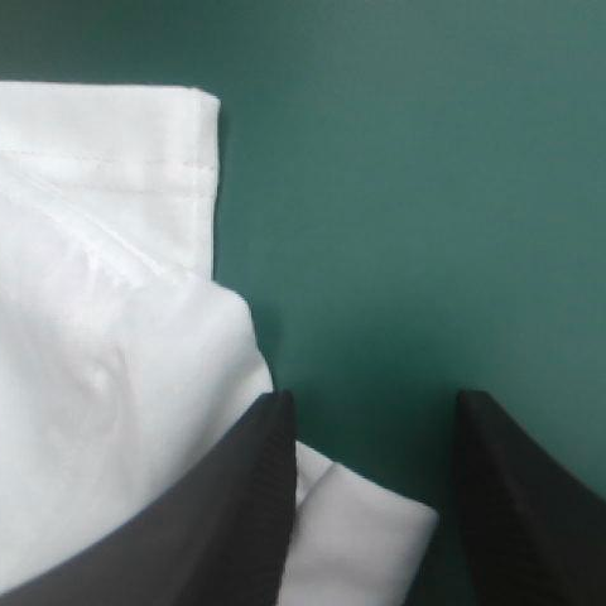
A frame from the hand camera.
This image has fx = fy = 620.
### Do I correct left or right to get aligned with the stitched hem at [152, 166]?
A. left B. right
A.

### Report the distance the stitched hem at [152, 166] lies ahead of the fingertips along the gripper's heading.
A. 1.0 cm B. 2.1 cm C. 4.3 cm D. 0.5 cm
C.

